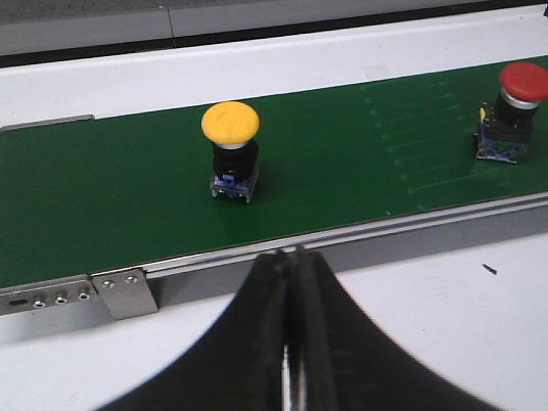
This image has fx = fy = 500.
To pick up the yellow button at [231, 122], how wide is it across? Use a full sentence.
The physical width of the yellow button at [231, 122] comes out to 0.037 m.
depth of the green conveyor belt
Use a full sentence.
The distance from the camera to the green conveyor belt comes out to 0.377 m.
For this image, determine the depth of the yellow button at [231, 122]. Use a full sentence.
In camera coordinates, the yellow button at [231, 122] has a depth of 0.323 m.
Range to the red button at [527, 81]? Use a full sentence.
The image puts the red button at [527, 81] at a depth of 0.354 m.
